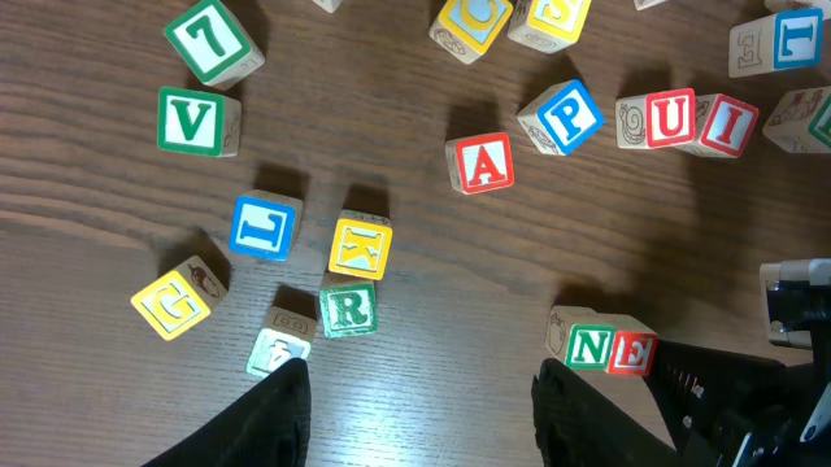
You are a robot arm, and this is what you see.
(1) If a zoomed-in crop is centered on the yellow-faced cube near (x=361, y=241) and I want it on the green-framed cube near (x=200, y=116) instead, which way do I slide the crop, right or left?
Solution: Left.
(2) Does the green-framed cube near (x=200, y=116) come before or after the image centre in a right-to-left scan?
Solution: After.
